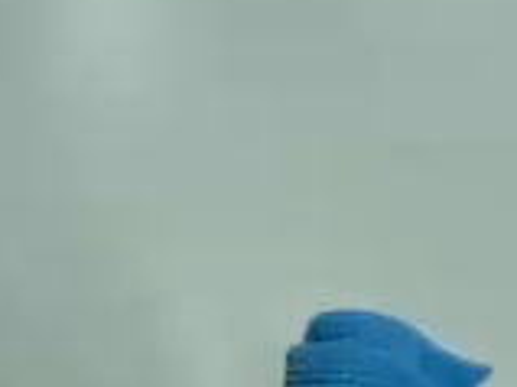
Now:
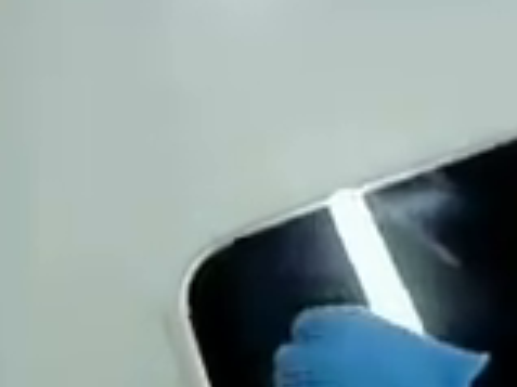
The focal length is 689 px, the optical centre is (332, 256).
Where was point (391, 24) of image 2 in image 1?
[89, 266]
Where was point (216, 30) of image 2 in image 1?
out of view
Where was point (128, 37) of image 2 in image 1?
out of view
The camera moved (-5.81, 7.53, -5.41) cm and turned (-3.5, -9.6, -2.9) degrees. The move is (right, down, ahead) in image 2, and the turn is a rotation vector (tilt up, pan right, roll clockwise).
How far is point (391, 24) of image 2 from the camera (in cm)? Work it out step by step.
Match in image 1: (89, 266)
Lens distortion: too large to triangulate
Estimated depth ≈ 24.6 cm
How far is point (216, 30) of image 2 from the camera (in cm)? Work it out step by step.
Match in image 1: out of view, so can't triangulate
Estimated depth ≈ 25.8 cm
